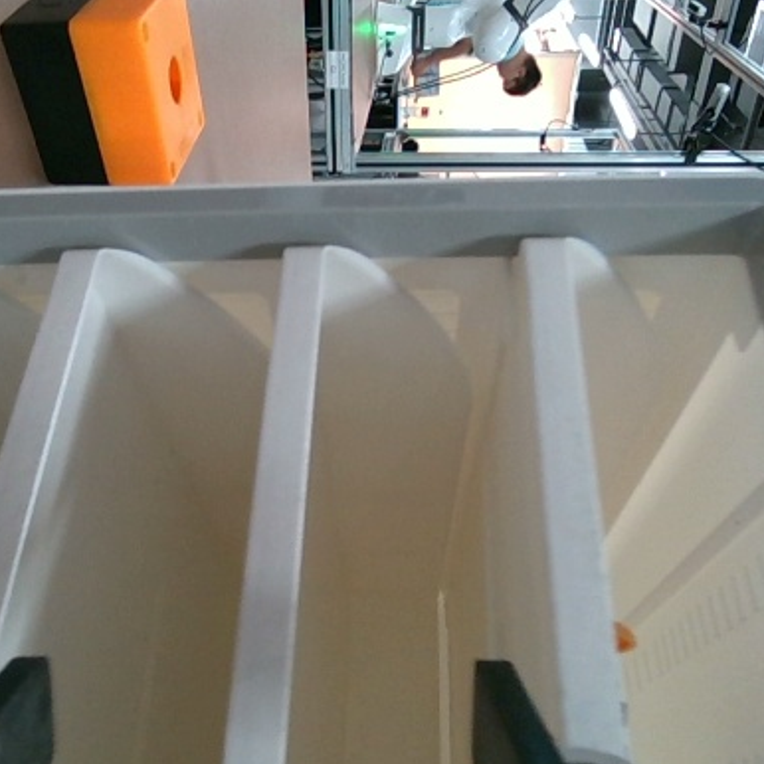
### What do the fingertips have to move, sideways, up/down and forward/back, to reach the orange box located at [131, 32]?
A) right: 6.6 cm, up: 21.1 cm, forward: 18.0 cm B) left: 6.6 cm, down: 21.1 cm, forward: 18.0 cm C) left: 6.6 cm, up: 21.1 cm, forward: 18.0 cm D) right: 6.6 cm, down: 21.1 cm, forward: 18.0 cm
C

